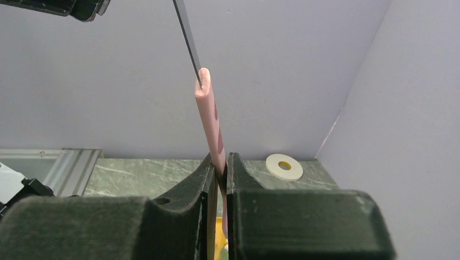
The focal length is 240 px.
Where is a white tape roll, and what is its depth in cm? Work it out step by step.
Position in the image: (289, 173)
Edge pixels: (267, 158), (301, 175)
Size in pixels = √((301 - 267)² + (175 - 158)²) = 38 px
Actual size ≈ 11.8 cm
Distance from the camera = focal length · actual size / size in pixels = 240 · 11.8 / 38 = 74.5 cm
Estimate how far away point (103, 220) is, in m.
0.035
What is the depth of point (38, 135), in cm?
60.2
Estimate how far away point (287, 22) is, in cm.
58.0
